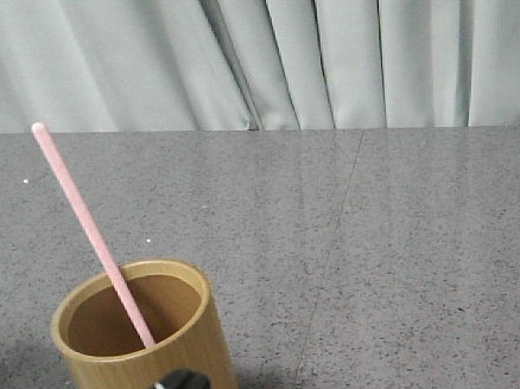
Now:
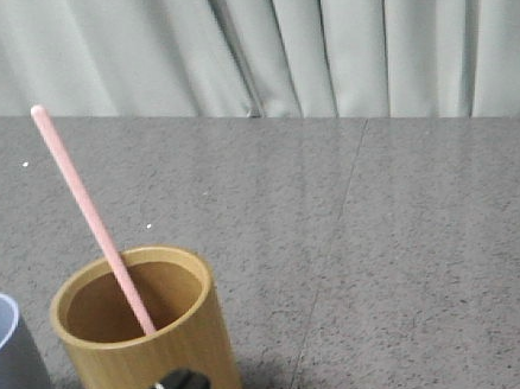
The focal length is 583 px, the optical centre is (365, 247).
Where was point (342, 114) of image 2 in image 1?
[339, 126]
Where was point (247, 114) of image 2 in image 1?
[245, 127]
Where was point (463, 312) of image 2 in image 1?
[460, 320]
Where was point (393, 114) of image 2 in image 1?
[390, 125]
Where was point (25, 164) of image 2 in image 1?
[25, 181]
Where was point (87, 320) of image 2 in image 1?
[87, 335]
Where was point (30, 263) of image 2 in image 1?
[31, 279]
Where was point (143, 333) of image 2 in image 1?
[142, 346]
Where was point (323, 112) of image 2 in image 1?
[320, 124]
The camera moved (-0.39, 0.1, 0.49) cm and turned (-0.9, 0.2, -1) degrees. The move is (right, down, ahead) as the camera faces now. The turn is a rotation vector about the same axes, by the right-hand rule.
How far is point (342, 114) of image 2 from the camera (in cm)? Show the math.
Same point in image 1: (339, 126)
Lens distortion: small
Without the rotation = (339, 126) rotated by (0.9, -0.2, 1) degrees = (339, 116)
Disparity in x = 339 − 342 = -3 px, too small to triangulate
Estimated depth ≈ 78.4 cm
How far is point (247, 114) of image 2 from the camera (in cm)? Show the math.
Same point in image 1: (245, 127)
Lens distortion: small
Without the rotation = (245, 127) rotated by (0.9, -0.2, 1) degrees = (245, 115)
Disparity in x = 245 − 247 = -2 px, too small to triangulate
Estimated depth ≈ 79.8 cm
